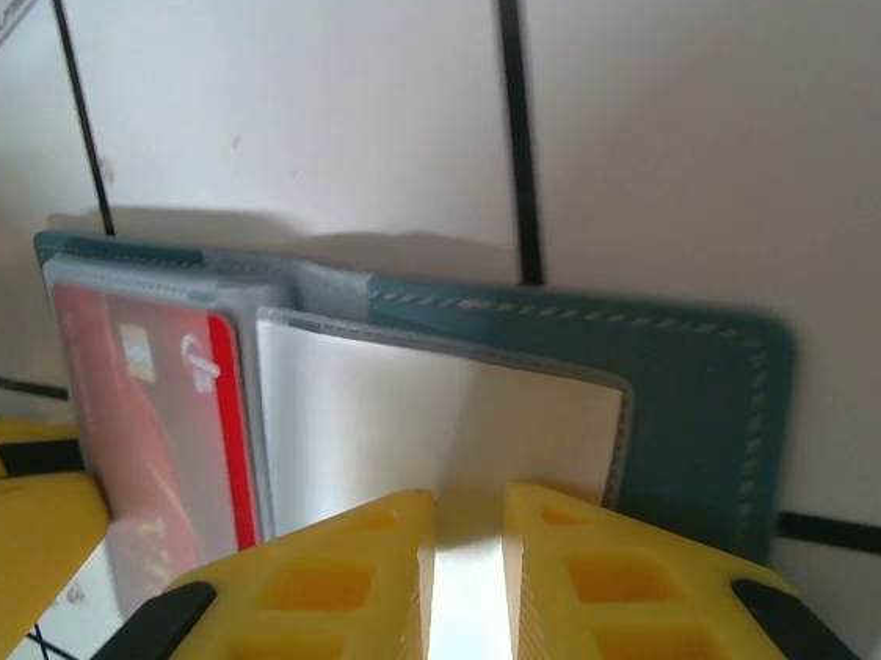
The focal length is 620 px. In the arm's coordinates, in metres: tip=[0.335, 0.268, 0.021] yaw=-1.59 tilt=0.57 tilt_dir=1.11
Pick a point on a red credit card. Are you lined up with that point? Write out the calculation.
Red credit card: at (154, 369)
Going straight down, the gripper lands at: (481, 506)
Error right in the picture ≈ -0.061 m
Error up in the picture ≈ 0.017 m
Picture right, in the arm's axes = (cos(yaw), sin(yaw)) = (cos(-1.59), sin(-1.59)) = (-0.019, -1.000)
Picture up, in the arm's axes = (-sin(yaw), cos(yaw)) = (1.000, -0.019)
Move = error right × picture right + error up × picture up = -0.061 × (-0.019, -1.000) + 0.017 × (1.000, -0.019) = (0.018, 0.061) m
New position = tip + move = (0.335, 0.268) + (0.018, 0.061) = (0.353, 0.329) m
Distance to move = √(0.018² + 0.061²) = 0.064 m
Lined up (within 0.02 m)? 0.064 ≥ 0.02, so no
